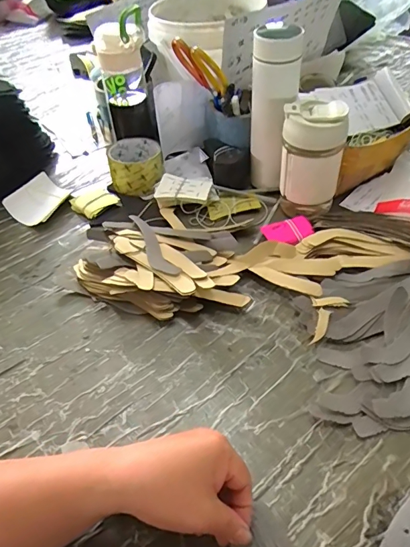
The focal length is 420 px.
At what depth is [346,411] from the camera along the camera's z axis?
41.0cm

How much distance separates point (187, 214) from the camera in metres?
0.640

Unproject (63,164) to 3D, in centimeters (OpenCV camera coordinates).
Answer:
(-25.9, -19.9, 76.8)

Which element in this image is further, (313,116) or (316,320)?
(313,116)

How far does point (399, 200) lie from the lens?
594 mm

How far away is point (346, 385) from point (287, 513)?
14.0cm

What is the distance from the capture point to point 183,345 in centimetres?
48.3

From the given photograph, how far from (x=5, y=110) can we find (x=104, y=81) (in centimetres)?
17.3

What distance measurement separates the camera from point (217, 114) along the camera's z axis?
0.651 meters

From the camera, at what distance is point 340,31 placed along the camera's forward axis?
0.860 meters

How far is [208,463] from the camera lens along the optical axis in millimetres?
316

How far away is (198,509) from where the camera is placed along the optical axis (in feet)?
1.005

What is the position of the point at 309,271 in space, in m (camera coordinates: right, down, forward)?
(0.134, -0.002, 0.538)

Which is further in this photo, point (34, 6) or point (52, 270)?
point (34, 6)

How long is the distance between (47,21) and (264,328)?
1245 millimetres

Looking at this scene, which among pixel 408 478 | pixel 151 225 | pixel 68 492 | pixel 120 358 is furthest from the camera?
pixel 151 225

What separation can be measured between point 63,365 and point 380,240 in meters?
0.422

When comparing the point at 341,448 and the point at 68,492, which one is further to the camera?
the point at 341,448

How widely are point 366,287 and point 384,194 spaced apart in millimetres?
191

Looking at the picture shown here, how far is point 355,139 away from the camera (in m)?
0.650

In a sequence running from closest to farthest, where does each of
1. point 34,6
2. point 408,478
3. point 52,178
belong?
point 408,478, point 52,178, point 34,6

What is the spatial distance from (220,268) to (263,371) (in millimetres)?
149

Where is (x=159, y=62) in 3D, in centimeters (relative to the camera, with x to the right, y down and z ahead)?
(-8.0, -37.3, 74.3)
